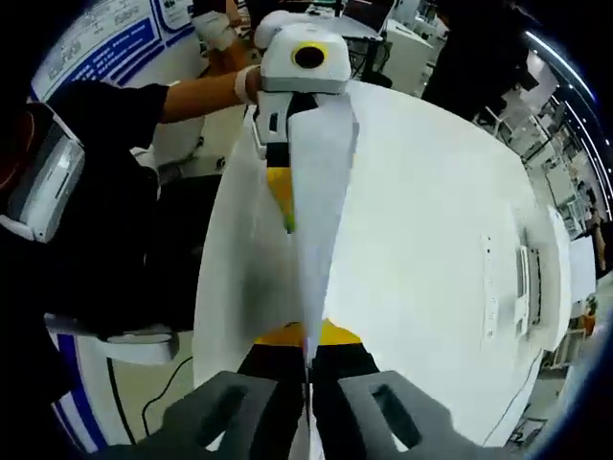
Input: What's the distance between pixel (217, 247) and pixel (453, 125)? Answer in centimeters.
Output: 75
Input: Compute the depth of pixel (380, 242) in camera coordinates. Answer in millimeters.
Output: 318
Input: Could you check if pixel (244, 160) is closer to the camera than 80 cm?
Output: yes
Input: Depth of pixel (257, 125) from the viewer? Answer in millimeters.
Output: 153
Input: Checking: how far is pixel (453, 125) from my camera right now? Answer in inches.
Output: 18
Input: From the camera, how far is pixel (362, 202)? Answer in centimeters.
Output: 34
